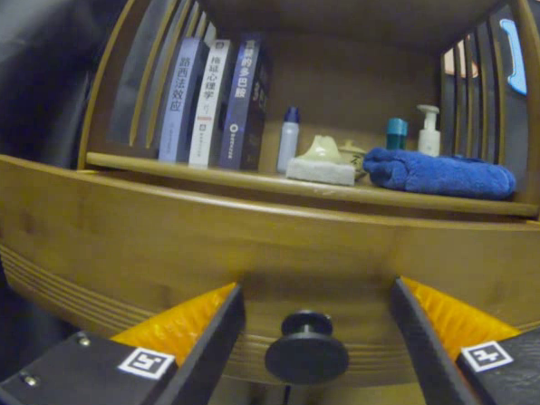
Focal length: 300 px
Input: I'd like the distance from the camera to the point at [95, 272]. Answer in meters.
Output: 0.177
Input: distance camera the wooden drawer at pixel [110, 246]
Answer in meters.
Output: 0.173
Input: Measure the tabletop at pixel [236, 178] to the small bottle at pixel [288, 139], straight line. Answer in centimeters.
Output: 27.0
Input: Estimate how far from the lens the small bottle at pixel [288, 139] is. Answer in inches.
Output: 20.3
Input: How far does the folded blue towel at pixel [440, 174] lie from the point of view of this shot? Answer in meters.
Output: 0.287
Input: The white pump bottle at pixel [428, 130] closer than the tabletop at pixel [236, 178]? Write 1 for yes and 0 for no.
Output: 0
